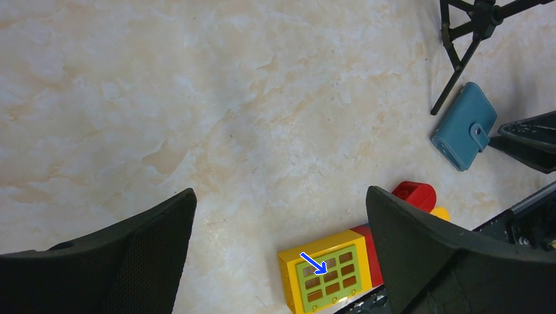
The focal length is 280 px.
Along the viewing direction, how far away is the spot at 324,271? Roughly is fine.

303mm

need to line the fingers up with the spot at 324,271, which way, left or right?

right

